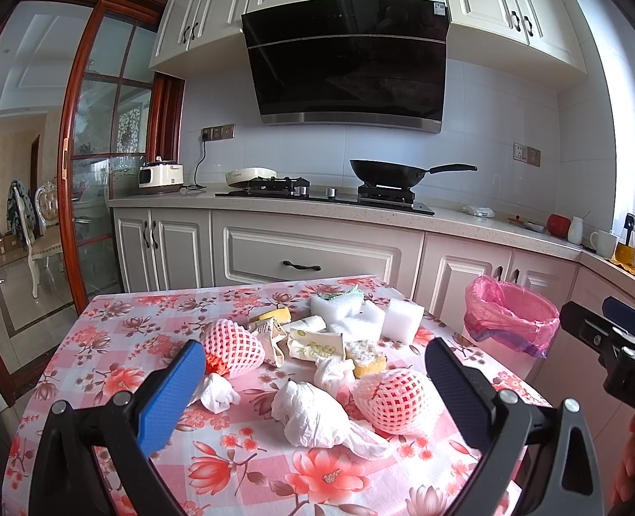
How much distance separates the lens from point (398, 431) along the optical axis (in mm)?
241

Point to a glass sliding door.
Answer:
(98, 165)

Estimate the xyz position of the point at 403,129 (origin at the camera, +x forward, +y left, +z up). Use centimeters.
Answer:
(113.4, -41.4, 62.6)

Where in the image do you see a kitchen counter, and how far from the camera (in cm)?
(274, 206), 80.1 cm

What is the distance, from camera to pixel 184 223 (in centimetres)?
96.4

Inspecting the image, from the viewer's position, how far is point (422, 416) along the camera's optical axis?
9.48 inches

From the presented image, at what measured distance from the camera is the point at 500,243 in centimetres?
62.0

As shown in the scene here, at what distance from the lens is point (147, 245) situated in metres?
1.070

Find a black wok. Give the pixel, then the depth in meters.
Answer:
(386, 172), 0.874 meters

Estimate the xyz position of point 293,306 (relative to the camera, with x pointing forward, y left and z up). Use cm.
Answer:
(56.8, 5.2, -10.5)

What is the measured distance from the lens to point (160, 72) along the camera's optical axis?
45.78 inches

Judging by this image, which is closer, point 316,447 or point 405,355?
point 316,447

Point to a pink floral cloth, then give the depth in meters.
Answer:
(248, 471), 0.201 meters

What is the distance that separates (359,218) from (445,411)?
551 millimetres

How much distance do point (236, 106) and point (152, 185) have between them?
668 mm

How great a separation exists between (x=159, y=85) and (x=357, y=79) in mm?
1338

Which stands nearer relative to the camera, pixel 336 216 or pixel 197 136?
pixel 336 216

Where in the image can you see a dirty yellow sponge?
[366,357]

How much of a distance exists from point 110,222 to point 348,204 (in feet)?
4.962

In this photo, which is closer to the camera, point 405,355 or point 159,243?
point 405,355

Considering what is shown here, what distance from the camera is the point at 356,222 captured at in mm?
763

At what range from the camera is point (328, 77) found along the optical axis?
0.984 m
